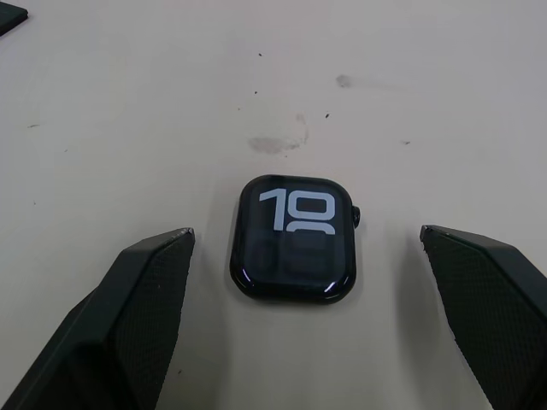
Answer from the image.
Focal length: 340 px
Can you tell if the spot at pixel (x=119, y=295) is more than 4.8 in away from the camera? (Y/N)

N.

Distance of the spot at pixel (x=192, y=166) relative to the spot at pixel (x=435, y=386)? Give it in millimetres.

~97 mm.

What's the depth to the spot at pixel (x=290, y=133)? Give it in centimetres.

~13.0 cm.

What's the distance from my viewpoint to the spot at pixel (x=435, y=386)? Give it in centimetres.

~8.4 cm.

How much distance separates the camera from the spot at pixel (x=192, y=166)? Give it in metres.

~0.118 m.

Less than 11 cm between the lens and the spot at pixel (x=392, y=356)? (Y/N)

Y.

